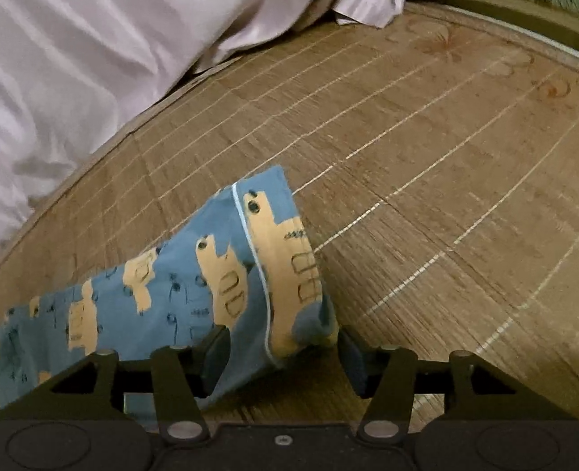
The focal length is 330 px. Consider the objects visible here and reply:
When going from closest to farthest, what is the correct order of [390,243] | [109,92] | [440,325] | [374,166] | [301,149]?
[440,325]
[390,243]
[374,166]
[301,149]
[109,92]

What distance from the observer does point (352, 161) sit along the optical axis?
0.259 m

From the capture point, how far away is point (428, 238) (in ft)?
0.663

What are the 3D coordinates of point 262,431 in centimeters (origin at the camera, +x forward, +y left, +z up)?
(5.2, 0.5, -3.5)

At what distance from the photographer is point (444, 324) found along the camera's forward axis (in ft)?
0.559

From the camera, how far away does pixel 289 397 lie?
0.585 ft

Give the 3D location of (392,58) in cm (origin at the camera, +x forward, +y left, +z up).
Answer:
(32.7, -11.9, 20.3)

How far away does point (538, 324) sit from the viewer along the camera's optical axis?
147mm

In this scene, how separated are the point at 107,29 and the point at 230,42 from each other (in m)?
0.197

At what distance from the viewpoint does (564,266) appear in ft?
0.512

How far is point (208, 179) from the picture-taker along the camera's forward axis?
0.308 metres

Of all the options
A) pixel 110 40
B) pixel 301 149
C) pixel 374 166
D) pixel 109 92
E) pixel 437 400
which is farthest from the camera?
pixel 109 92

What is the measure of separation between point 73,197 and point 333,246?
0.426 meters

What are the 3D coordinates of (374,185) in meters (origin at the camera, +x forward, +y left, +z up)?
(0.240, -0.063, 0.037)

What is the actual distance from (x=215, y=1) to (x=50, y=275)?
435mm

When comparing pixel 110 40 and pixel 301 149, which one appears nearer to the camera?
pixel 301 149

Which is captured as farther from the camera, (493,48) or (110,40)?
(110,40)

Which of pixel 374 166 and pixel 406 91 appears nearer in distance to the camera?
pixel 374 166

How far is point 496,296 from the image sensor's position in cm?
16.7

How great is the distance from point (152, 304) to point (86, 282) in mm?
107

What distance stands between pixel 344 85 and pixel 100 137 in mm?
427

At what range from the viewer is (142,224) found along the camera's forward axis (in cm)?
30.8

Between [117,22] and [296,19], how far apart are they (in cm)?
27.2
